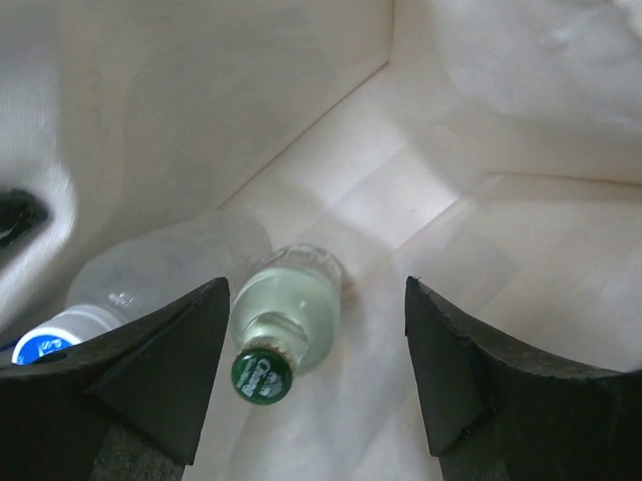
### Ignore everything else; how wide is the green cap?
26 mm

